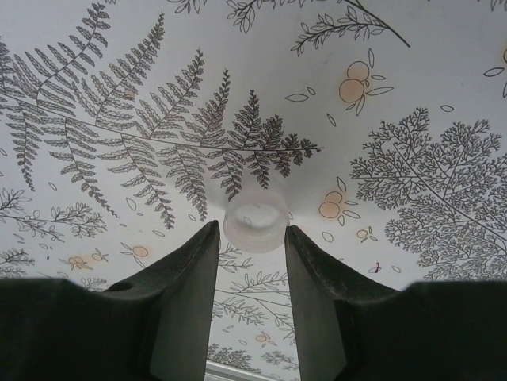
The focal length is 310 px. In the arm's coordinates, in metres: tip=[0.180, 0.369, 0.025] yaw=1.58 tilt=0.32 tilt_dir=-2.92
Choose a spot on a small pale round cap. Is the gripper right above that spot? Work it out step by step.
Small pale round cap: at (253, 226)
Spot straight below the gripper: (253, 212)
Gap right in the image ≈ 0.000 m
Gap up in the image ≈ -0.009 m
Image right, in the arm's axes = (cos(yaw), sin(yaw)) = (cos(1.58), sin(1.58)) = (-0.009, 1.000)
Image up, in the arm's axes = (-sin(yaw), cos(yaw)) = (-1.000, -0.009)
Move = gap right × image right + gap up × image up = 0.000 × (-0.009, 1.000) + (-0.009) × (-1.000, -0.009) = (0.009, 0.000) m
Goal = tip + move = (0.180, 0.369) + (0.009, 0.000) = (0.189, 0.369) m
Distance to move = √(0.009² + 0.000²) = 0.009 m
Lined up (within 0.02 m)? 0.009 < 0.02, so yes
